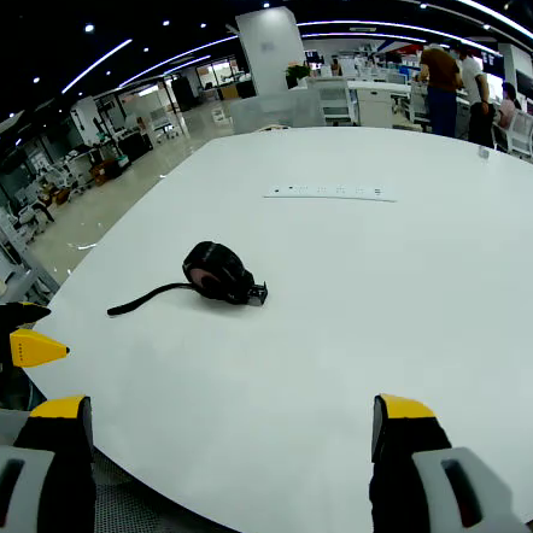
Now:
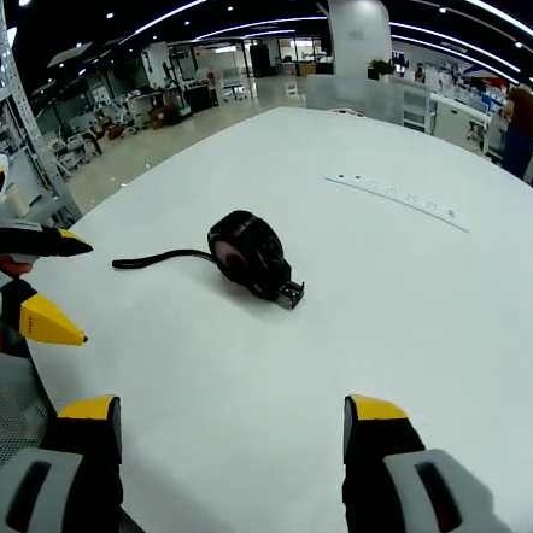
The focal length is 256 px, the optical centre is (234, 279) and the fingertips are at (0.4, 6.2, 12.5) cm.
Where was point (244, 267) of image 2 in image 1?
[217, 283]
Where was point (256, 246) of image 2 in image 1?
[221, 264]
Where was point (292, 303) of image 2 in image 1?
[260, 301]
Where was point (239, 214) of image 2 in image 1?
[202, 244]
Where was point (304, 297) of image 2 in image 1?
[268, 293]
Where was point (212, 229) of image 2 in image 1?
[185, 261]
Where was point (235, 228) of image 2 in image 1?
[203, 255]
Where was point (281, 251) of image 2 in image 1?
[241, 263]
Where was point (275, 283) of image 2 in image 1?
[244, 289]
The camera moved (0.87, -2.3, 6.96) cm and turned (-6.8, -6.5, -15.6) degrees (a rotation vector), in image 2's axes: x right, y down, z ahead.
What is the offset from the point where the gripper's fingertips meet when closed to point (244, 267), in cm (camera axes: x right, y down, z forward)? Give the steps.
In image 1: (217, 283)
Lens distortion: small
With the camera's turn undone = (217, 283) rotated by (6.8, 6.5, 15.6) degrees = (249, 252)
Shift in y = 252 - 267 = -15 px
Pixels from centre = 252 - 279 = -27 px
Depth = (focal length × move down - pixels from centre × move ahead) / shift = (256 × (-2.3) - (-27) × 6.96) / (-15) = (-588.8 - (-187.92)) / (-15) = -400.88 / (-15) = 26.7 cm
Right of the camera = (x - centre x) × depth / focal length = (244 - 234) × 26.7 / 256 = 1.0 cm
Down from the camera = (y - centre y) × depth / focal length = (267 - 279) × 26.7 / 256 = -1.3 cm
Offset = (right, down, depth) - fingertips = (1.0, -1.3, 26.7) - (0.4, 6.2, 12.5) = (0.6, -7.5, 14.2) cm
Is that point where the fingertips would close? no
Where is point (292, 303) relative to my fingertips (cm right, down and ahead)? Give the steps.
In image 1: (260, 301)
Lens distortion: small
With the camera's turn undone = (260, 301) rotated by (6.8, 6.5, 15.6) degrees = (286, 281)
Shift in y = 281 - 303 = -22 px
Pixels from centre = 281 - 279 = 2 px
Depth = (focal length × move down - pixels from centre × move ahead) / shift = (256 × (-2.3) - 2 × 6.96) / (-22) = (-588.8 - 13.92) / (-22) = -602.72 / (-22) = 27.4 cm
Right of the camera ≈ 6.3 cm
Down from the camera ≈ 2.7 cm
Offset = (right, down, depth) - fingertips = (6.3, 2.7, 27.4) - (0.4, 6.2, 12.5) = (5.9, -3.5, 14.9) cm
Is that point where the fingertips would close? no
